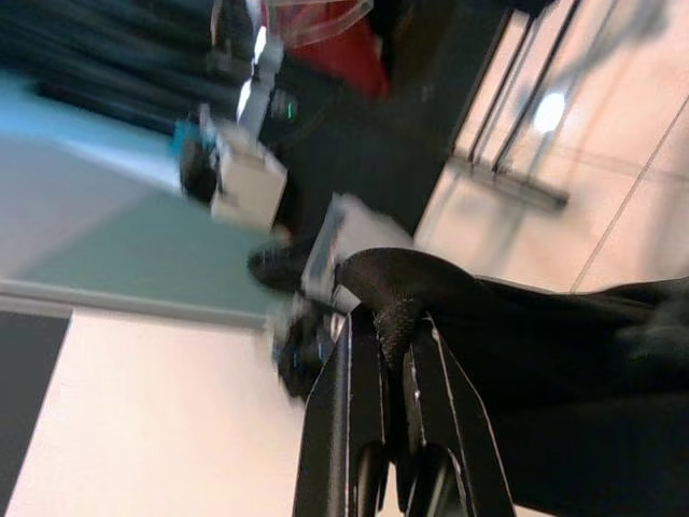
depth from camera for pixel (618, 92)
94.2 centimeters
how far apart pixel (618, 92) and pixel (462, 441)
110.7 centimeters
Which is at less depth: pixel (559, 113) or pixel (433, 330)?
pixel (433, 330)
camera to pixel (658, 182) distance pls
83.6 centimeters
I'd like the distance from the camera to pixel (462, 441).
6.9 centimeters
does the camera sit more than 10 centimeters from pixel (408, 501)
no
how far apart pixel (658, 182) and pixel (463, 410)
96.8 centimeters
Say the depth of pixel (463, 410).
7.4 centimeters
